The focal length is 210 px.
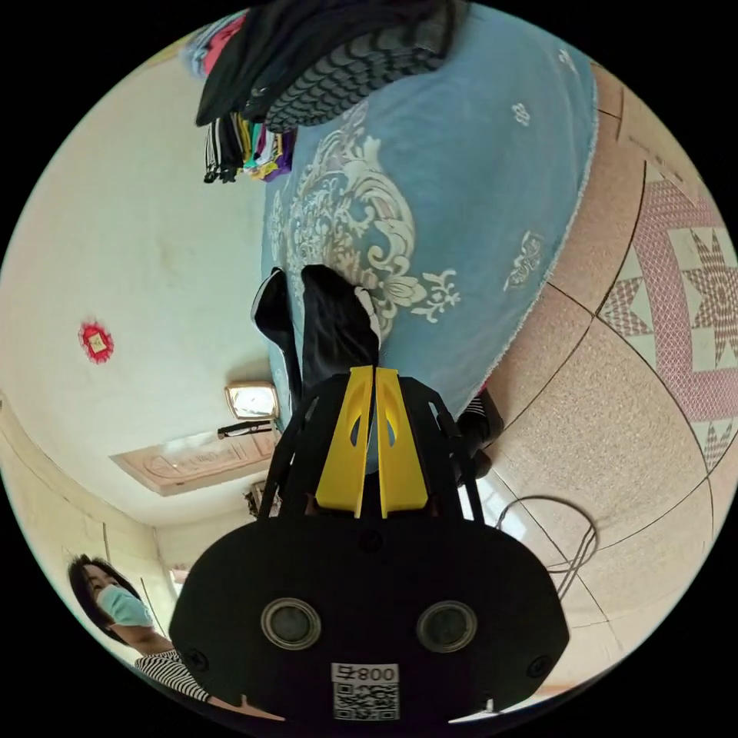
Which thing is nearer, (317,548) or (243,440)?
(317,548)

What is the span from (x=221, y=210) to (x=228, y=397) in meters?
1.094

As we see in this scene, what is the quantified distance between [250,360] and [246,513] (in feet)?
9.281

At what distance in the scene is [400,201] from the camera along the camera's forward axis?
0.139m

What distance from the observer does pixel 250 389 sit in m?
1.289

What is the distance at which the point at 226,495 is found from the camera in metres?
2.201

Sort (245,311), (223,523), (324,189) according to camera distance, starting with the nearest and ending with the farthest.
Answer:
(324,189) < (245,311) < (223,523)

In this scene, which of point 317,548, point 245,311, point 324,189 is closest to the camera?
point 317,548

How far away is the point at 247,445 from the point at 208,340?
1.344 meters

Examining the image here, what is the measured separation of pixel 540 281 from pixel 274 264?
743 millimetres

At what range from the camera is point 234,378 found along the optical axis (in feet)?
4.094

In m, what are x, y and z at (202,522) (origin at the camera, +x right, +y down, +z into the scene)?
(-2.637, 2.319, 2.259)

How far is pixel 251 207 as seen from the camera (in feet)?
2.257

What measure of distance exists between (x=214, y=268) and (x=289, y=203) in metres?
0.679

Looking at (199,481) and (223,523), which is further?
(223,523)

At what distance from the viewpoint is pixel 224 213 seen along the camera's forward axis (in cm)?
64.4

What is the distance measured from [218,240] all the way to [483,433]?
130.9 cm

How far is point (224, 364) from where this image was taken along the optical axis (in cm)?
114.5

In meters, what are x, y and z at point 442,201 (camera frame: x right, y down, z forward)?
(0.054, -0.130, 0.128)

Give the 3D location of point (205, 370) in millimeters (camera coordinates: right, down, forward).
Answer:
(-1012, -23, 1093)

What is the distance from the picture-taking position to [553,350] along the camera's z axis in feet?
1.502

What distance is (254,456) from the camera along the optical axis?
2.112 m

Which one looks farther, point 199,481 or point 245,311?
point 199,481
